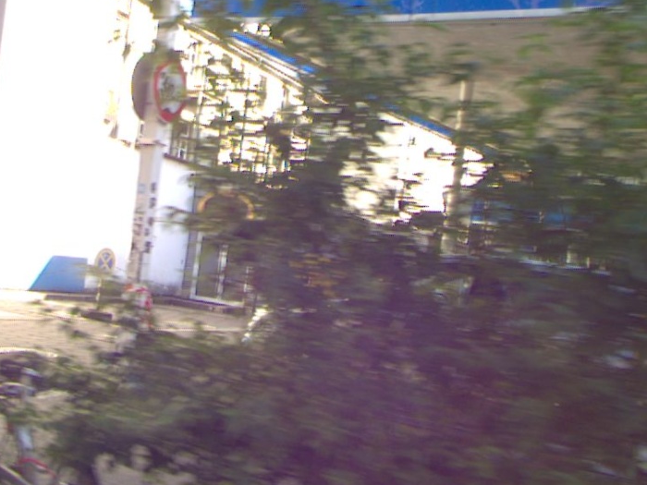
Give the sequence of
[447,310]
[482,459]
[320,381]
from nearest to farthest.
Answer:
[320,381] < [447,310] < [482,459]

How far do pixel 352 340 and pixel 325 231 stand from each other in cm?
35

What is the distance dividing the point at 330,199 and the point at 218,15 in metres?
0.73

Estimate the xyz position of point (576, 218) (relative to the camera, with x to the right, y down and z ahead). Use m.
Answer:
(0.67, -0.06, 2.60)

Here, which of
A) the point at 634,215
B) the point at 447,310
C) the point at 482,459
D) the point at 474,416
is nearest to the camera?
the point at 634,215

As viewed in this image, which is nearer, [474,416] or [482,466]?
[474,416]

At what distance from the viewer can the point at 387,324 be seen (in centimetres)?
306

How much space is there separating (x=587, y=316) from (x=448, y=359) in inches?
16.6

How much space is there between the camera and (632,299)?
289cm

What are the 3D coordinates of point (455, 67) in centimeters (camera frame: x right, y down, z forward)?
(36, -48, 268)

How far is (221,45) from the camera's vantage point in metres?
3.23

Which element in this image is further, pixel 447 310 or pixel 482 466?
pixel 482 466

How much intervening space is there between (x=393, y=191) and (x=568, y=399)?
91 cm

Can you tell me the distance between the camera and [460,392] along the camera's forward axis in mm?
3261

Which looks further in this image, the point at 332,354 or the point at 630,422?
the point at 332,354

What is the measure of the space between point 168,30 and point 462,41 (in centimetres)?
98

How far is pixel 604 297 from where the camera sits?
283cm

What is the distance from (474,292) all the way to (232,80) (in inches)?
45.3

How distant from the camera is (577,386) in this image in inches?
104

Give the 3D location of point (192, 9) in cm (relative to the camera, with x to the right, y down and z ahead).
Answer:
(-48, -81, 328)

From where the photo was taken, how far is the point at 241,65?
3.19 meters

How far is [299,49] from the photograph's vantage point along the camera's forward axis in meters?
3.13

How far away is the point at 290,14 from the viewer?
9.87ft
